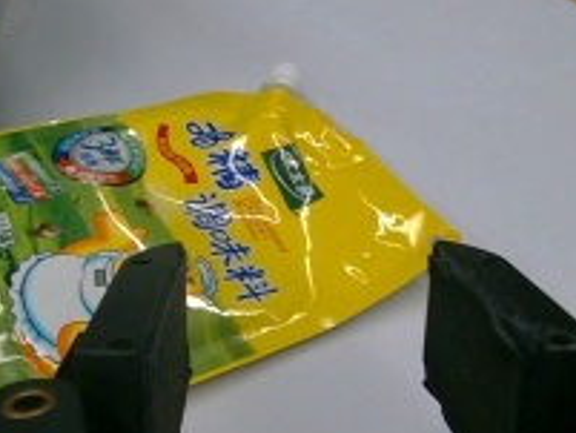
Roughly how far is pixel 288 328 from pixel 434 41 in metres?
0.236

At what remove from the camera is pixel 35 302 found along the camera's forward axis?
225 mm

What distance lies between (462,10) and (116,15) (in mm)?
227

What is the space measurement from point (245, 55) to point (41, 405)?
0.331m

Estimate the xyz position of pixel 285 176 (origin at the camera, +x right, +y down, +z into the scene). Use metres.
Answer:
(-0.002, -0.019, 0.296)

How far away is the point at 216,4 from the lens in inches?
16.05

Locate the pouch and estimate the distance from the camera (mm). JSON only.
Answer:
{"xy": [222, 210], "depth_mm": 279}

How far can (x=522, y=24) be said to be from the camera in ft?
1.385

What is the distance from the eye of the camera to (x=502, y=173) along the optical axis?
0.329 meters

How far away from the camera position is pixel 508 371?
2.92 inches

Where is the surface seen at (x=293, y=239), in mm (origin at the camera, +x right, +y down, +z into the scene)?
(2, 10, 277)

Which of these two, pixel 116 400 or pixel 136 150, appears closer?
pixel 116 400

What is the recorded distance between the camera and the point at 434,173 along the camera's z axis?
0.324 metres

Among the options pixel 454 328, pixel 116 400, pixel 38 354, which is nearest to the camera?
pixel 116 400

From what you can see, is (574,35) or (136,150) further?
(574,35)

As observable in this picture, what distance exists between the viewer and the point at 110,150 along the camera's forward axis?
11.05 inches

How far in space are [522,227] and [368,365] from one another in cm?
11.2

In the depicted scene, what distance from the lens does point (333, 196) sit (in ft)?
0.957
